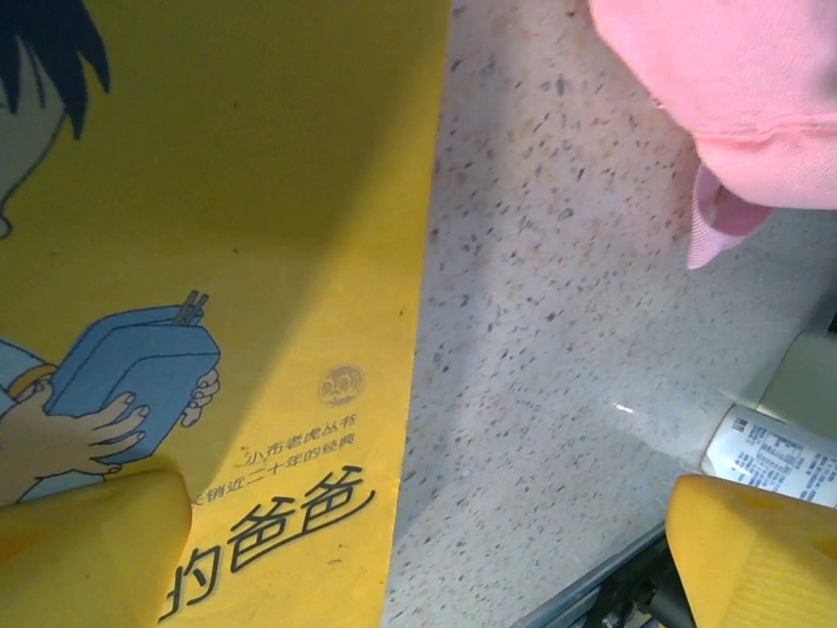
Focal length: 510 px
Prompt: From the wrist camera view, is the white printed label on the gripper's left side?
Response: no

